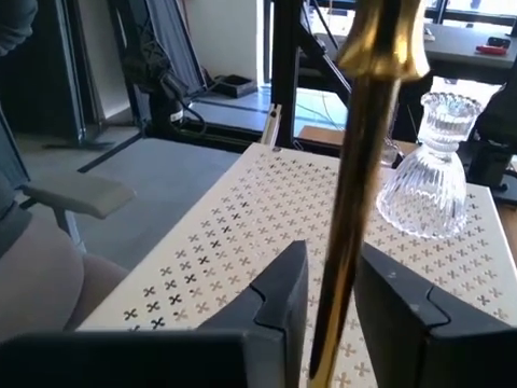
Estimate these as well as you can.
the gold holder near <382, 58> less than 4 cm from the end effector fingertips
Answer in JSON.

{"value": false}

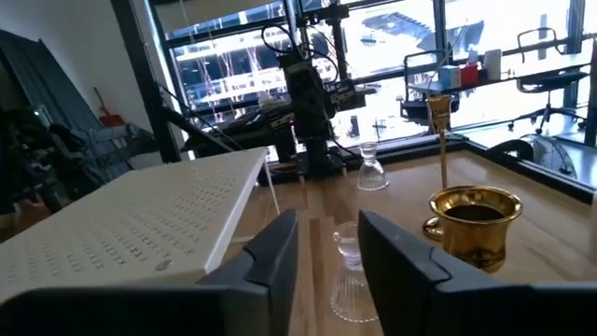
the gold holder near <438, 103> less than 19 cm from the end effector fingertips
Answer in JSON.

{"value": false}

